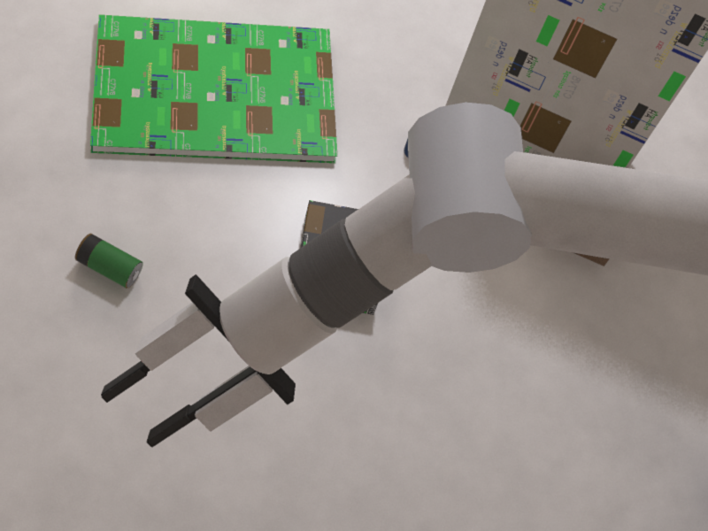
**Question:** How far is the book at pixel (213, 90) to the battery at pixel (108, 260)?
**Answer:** 209 millimetres.

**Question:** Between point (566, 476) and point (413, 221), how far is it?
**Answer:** 373 millimetres.

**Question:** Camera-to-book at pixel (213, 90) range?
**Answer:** 1021 millimetres.

